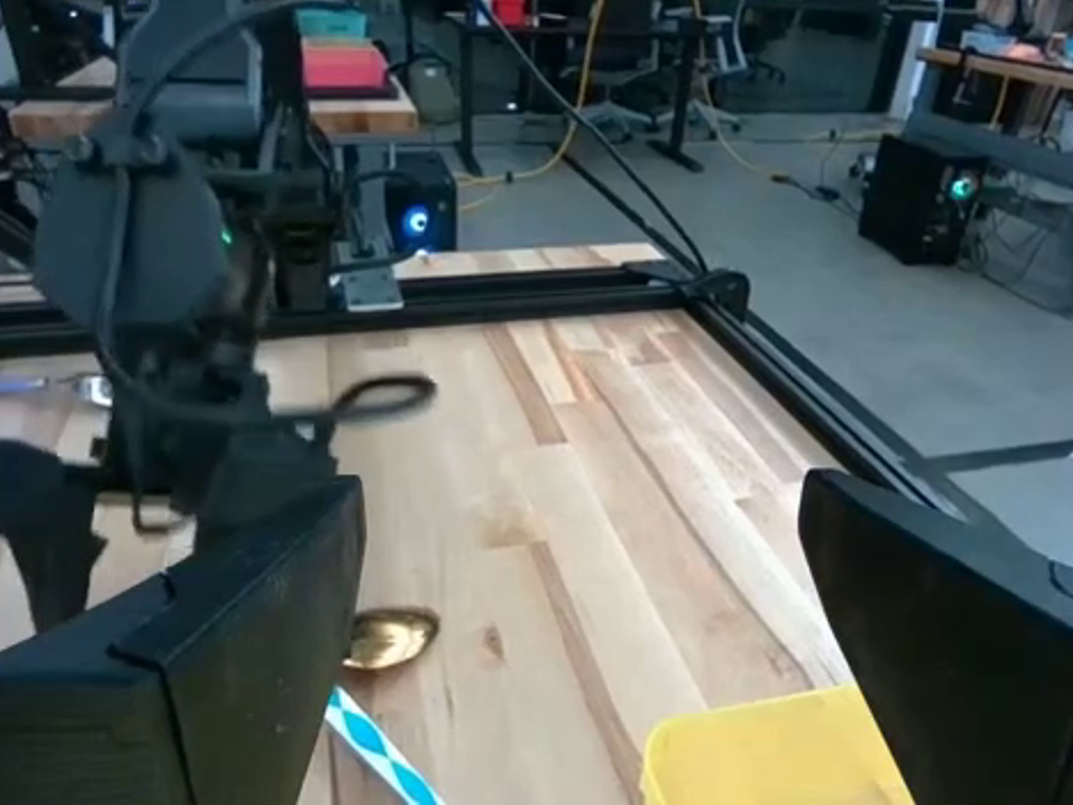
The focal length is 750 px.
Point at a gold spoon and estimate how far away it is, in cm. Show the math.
Location: (393, 631)
Endpoints: (392, 608), (392, 666)
Size in pixels = 666 - 608 = 58 px
Physical size: about 2.9 cm
Distance from the camera = focal length * physical size / size in pixels = 750 * 2.9 / 58 = 37.5 cm
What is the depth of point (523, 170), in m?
4.279
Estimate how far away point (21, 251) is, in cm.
56.5
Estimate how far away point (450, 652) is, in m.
0.377
